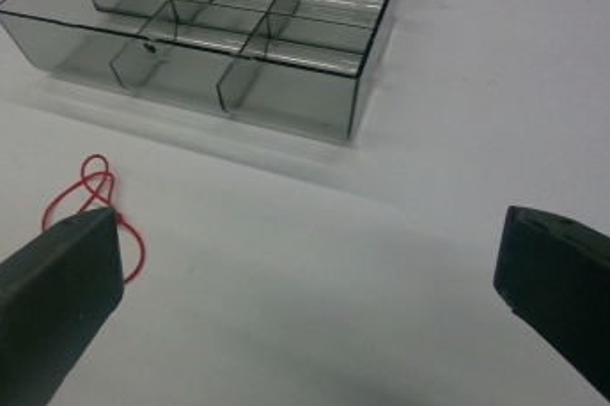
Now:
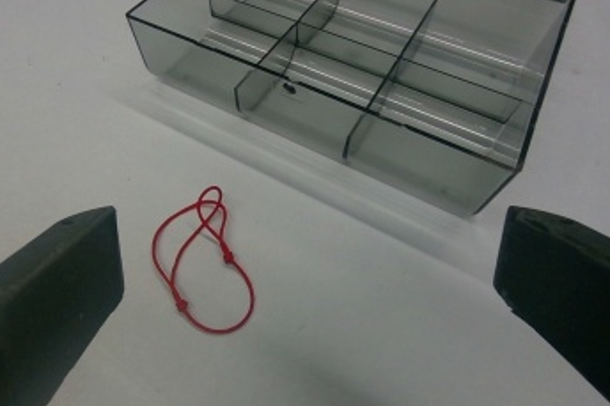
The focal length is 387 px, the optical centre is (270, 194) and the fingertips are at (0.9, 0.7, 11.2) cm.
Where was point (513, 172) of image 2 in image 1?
[356, 80]
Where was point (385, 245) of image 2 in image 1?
[272, 183]
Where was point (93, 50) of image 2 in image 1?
out of view
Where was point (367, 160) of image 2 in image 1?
[252, 111]
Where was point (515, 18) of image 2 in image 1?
out of view
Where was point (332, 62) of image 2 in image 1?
[217, 32]
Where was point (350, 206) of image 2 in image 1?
[237, 155]
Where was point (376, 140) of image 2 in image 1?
[259, 93]
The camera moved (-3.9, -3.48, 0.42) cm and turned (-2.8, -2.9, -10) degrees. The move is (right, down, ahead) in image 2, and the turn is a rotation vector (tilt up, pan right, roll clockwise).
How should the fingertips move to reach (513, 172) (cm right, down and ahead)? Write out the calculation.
Same point in image 1: (356, 80)
Lens distortion: small
Corrected for the turn = (356, 80) rotated by (2.8, 2.9, 10) degrees = (399, 76)
Disparity in x = 399 − 513 = -114 px
Pixels from centre = 399 − 270 = 129 px
Depth = (focal length × move right − pixels from centre × move ahead) ÷ disparity = (387 × (-3.9) − 129 × 0.42) ÷ (-114) = (-1509.3 − 54.18) ÷ (-114) = -1563.48 ÷ (-114) = 13.7 cm
Right of the camera = (x − centre x) × depth ÷ focal length = (513 − 270) × 13.7 ÷ 387 = 8.6 cm
Down from the camera = (y − centre y) × depth ÷ focal length = (172 − 194) × 13.7 ÷ 387 = -0.8 cm
From the fingertips = (right, down, depth) − fingertips = (8.6, -0.8, 13.7) − (0.9, 0.7, 11.2) = (7.7, -1.5, 2.5) cm
Between the fingers? no
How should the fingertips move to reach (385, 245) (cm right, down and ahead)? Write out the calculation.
Same point in image 1: (272, 183)
Lens distortion: small
Corrected for the turn = (272, 183) rotated by (2.8, 2.9, 10) degrees = (295, 166)
Disparity in x = 295 − 385 = -90 px
Pixels from centre = 295 − 270 = 25 px
Depth = (focal length × move right − pixels from centre × move ahead) ÷ disparity = (387 × (-3.9) − 25 × 0.42) ÷ (-90) = (-1509.3 − 10.5) ÷ (-90) = -1519.8 ÷ (-90) = 16.9 cm
Right of the camera = (x − centre x) × depth ÷ focal length = (385 − 270) × 16.9 ÷ 387 = 5.0 cm
Down from the camera = (y − centre y) × depth ÷ focal length = (245 − 194) × 16.9 ÷ 387 = 2.2 cm
From the fingertips = (right, down, depth) − fingertips = (5.0, 2.2, 16.9) − (0.9, 0.7, 11.2) = (4.1, 1.5, 5.7) cm
Between the fingers? no
